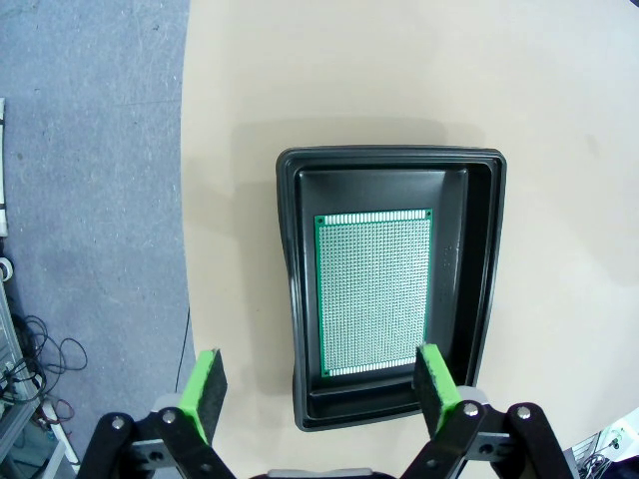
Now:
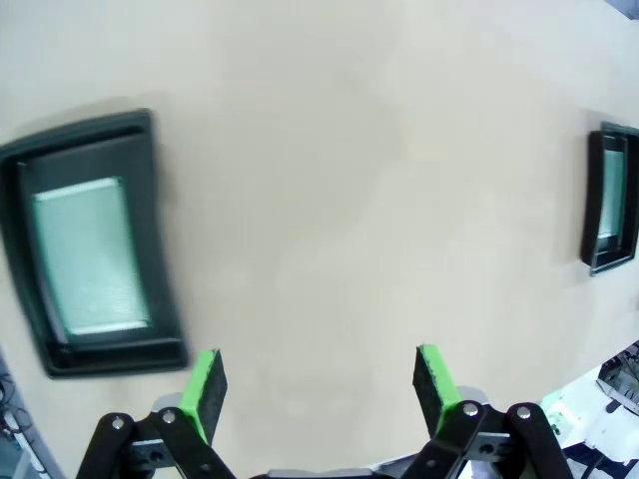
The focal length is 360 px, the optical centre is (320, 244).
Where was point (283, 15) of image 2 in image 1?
[564, 80]
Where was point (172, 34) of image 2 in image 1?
[490, 71]
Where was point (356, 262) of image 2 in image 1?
[575, 300]
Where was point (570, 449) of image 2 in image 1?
[623, 463]
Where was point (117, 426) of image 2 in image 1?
on the gripper
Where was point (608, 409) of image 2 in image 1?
out of view
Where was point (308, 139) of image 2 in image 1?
[571, 196]
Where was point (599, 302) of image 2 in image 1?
out of view
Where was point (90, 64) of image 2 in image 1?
[409, 75]
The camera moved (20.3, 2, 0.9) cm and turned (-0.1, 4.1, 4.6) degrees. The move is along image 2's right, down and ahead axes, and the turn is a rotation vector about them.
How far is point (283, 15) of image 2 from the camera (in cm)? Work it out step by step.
Match in image 1: (564, 80)
Lens distortion: too large to triangulate
Depth ≈ 23.1 cm
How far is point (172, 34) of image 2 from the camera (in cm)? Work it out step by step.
Match in image 1: (490, 71)
Lens distortion: too large to triangulate
Depth ≈ 21.4 cm
